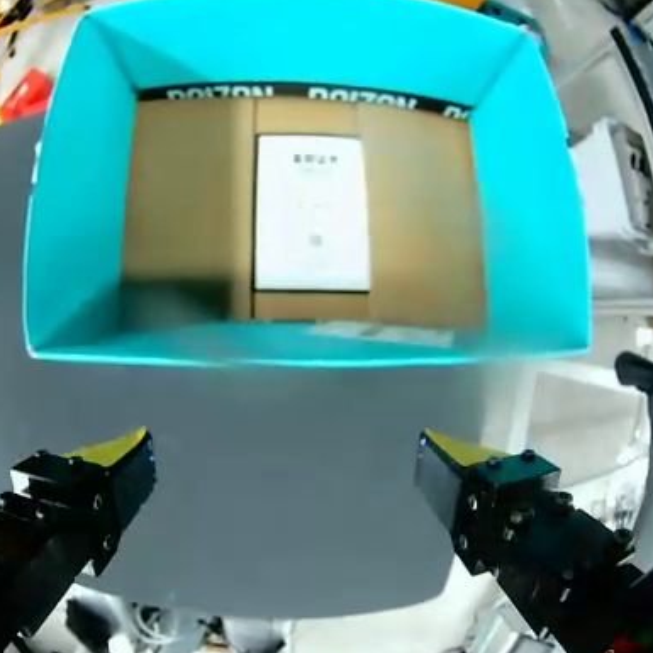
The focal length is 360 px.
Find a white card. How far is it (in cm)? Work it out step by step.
Pixel: (312, 245)
Endpoints: (256, 213), (367, 213)
Size in the image = 367 - 256 = 111 px
Actual size ≈ 11.0 cm
Distance = focal length · actual size / size in the image = 360 · 11.0 / 111 = 35.7 cm
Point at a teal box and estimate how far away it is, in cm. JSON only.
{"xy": [128, 50], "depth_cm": 24.6}
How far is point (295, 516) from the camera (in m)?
0.351
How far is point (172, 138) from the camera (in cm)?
34.2
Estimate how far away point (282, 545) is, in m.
0.351
